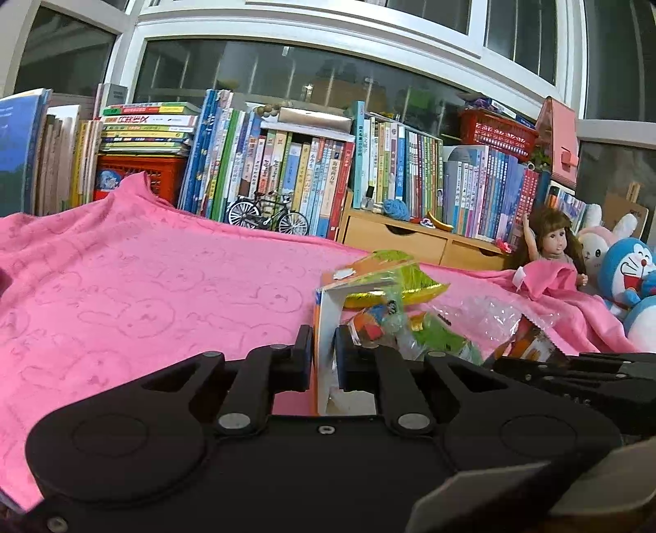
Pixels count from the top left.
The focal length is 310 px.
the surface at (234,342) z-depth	28.6cm
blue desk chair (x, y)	Not found
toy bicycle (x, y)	(269,213)
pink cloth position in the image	(144,287)
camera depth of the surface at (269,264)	48.7cm
